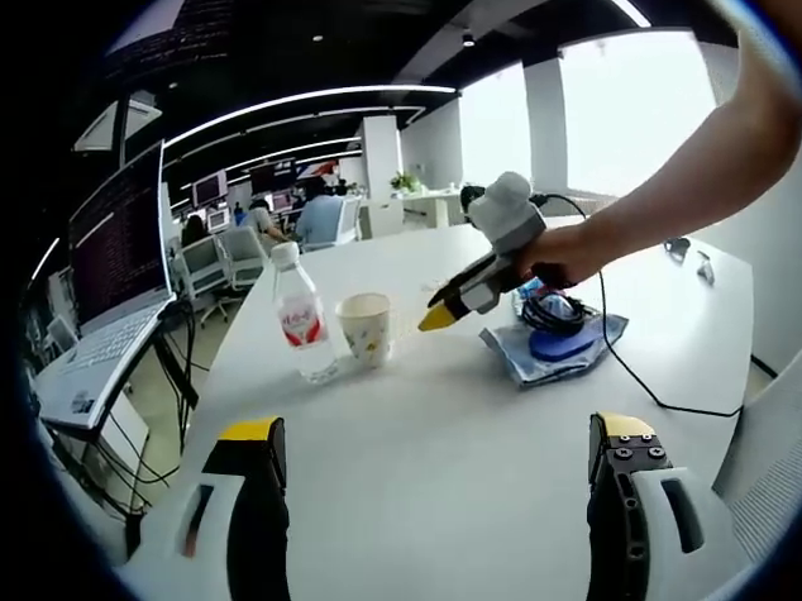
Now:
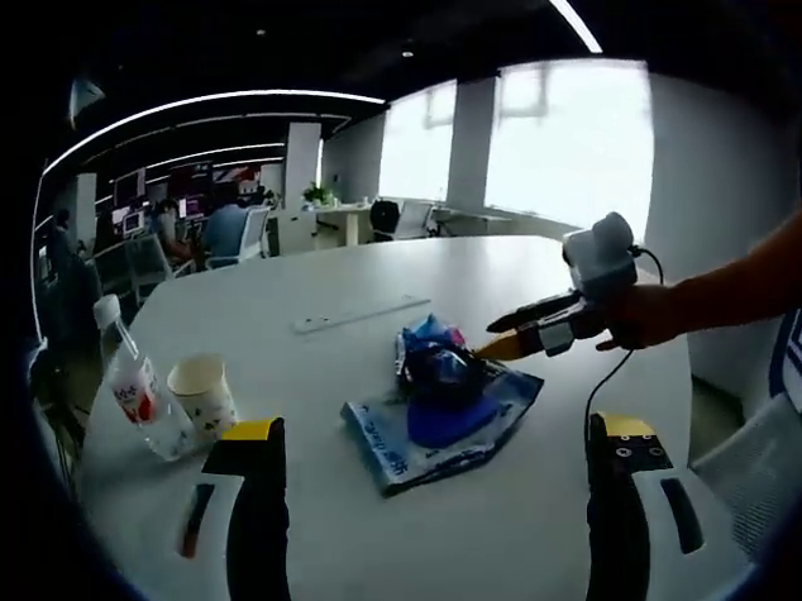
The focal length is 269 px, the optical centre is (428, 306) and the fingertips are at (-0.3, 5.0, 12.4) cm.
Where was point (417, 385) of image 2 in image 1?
[535, 319]
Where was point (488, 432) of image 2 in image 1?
[589, 352]
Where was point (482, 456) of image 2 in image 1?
[585, 367]
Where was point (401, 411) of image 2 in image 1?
[524, 337]
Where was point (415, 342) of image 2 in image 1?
[529, 291]
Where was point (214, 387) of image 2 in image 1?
[385, 311]
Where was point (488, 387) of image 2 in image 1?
[588, 324]
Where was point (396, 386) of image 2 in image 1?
[518, 320]
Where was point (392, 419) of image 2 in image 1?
[518, 341]
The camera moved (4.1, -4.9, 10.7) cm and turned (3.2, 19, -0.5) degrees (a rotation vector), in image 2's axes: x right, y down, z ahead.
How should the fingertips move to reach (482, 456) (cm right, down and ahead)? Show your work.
Match in image 1: (585, 367)
Lens distortion: too large to triangulate
Estimated depth ~ 23.0 cm
Right of the camera ~ 5.2 cm
Down from the camera ~ 14.6 cm
From the fingertips = (right, down, depth) - fingertips = (5.2, 14.6, 23.0) - (-0.3, 5.0, 12.4) = (5.5, 9.6, 10.6) cm
Between the fingers? no
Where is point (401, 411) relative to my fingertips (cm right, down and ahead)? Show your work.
Match in image 1: (524, 337)
Lens distortion: too large to triangulate
Estimated depth ~ 27.7 cm
Right of the camera ~ -3.0 cm
Down from the camera ~ 11.5 cm
From the fingertips = (right, down, depth) - fingertips = (-3.0, 11.5, 27.7) - (-0.3, 5.0, 12.4) = (-2.7, 6.5, 15.3) cm
Between the fingers? no
